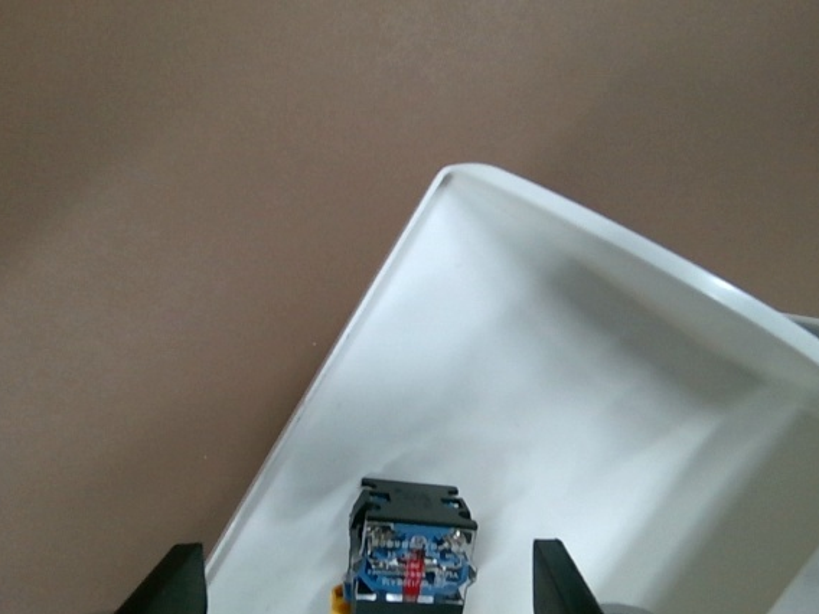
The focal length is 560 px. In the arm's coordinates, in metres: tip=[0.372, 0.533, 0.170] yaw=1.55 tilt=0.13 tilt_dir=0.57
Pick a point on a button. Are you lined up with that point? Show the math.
Button: pixel (411, 564)
Spot straight below the gripper: (368, 551)
Offset right in the image: about 0.012 m
Offset up in the image: about -0.001 m
Image right, in the arm's axes = (cos(yaw), sin(yaw)) = (cos(1.55), sin(1.55)) = (0.021, 1.000)
Image up, in the arm's axes = (-sin(yaw), cos(yaw)) = (-1.000, 0.021)
Move = offset right * image right + offset up * image up = 0.012 * (0.021, 1.000) + (-0.001) * (-1.000, 0.021) = (0.001, 0.012) m
New position = tip + move = (0.372, 0.533) + (0.001, 0.012) = (0.373, 0.545) m
Distance to move = sqrt(0.001^2 + 0.012^2) = 0.012 m
Lined up (within 0.02 m)? 0.012 < 0.02, so yes
